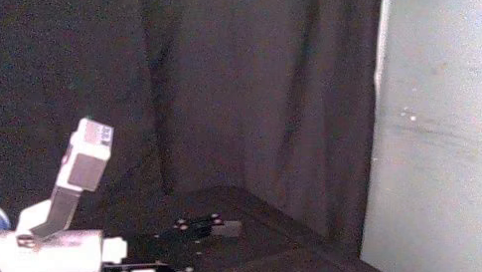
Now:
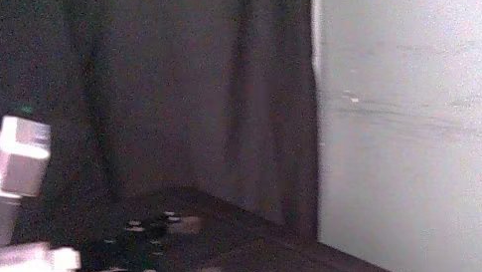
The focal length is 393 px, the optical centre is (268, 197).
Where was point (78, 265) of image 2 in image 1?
[125, 255]
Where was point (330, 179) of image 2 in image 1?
[379, 195]
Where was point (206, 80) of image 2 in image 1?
[265, 86]
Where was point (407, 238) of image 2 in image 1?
[453, 265]
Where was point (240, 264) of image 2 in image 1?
[276, 271]
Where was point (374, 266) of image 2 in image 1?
out of view
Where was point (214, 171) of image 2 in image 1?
[264, 175]
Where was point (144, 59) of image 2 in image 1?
[209, 62]
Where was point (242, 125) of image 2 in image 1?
[297, 132]
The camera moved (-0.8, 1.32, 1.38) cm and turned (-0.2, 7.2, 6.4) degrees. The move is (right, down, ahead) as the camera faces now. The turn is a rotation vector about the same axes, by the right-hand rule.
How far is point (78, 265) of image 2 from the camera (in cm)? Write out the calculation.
Match in image 1: (125, 255)
Lens distortion: small
With the camera's turn undone = (125, 255) rotated by (0.2, -7.2, -6.4) degrees = (74, 276)
Parallax in y = 276 - 265 = 11 px
Pixels from centre = 276 - 197 = 79 px
Depth = (focal length * move down - pixels from centre * move ahead) / parallax = (393 * 1.32 - 79 * 1.38) / 11 = (518.76 - 109.02) / 11 = 409.74 / 11 = 37.2 cm
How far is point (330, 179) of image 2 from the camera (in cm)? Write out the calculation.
Match in image 1: (379, 195)
Lens distortion: small
With the camera's turn undone = (379, 195) rotated by (0.2, -7.2, -6.4) degrees = (326, 184)
Parallax in y = 184 - 179 = 5 px, too small to triangulate
Depth ≈ 100.2 cm
